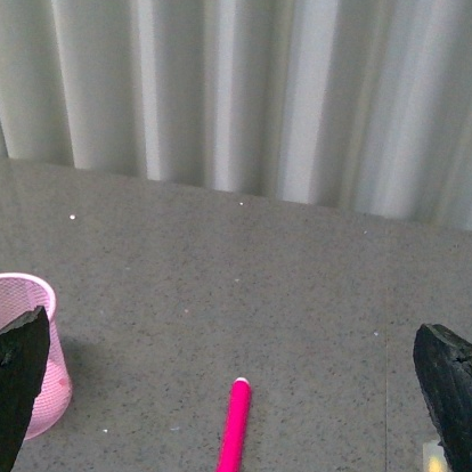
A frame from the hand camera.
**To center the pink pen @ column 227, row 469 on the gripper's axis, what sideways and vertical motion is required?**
Right: 1.4 centimetres and down: 23.6 centimetres

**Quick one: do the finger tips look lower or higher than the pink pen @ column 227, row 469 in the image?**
Higher

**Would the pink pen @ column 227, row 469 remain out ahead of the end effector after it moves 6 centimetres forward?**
Yes

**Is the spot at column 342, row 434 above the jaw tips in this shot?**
No

